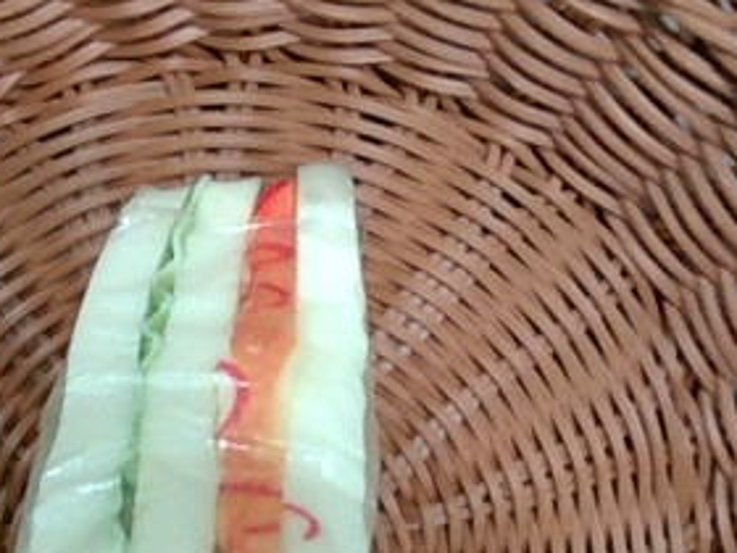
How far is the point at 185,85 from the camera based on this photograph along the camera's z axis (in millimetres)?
219

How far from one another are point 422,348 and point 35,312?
0.085m

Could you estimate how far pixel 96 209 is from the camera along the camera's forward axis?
0.218 meters

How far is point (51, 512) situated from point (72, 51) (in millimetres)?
105

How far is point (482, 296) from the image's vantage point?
0.744 feet

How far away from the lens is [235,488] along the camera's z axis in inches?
5.86

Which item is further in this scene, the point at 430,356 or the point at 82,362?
the point at 430,356

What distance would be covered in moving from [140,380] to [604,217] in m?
0.115

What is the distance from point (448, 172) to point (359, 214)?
0.071 ft

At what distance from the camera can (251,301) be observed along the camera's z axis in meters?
0.177

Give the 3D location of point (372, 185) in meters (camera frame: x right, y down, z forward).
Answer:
(0.000, -0.019, 0.223)

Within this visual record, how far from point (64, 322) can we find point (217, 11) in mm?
72

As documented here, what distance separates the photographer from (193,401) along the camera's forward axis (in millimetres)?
160

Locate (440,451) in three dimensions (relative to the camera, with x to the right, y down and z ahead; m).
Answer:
(0.016, 0.039, 0.224)

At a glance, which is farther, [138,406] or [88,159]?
[88,159]

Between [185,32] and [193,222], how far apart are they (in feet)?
0.148

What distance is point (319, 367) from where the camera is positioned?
167 mm

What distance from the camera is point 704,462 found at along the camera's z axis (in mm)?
234

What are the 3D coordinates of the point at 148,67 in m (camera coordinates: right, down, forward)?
(-0.047, -0.044, 0.217)

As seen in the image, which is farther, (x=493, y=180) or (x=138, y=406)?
(x=493, y=180)

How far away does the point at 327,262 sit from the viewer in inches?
7.32
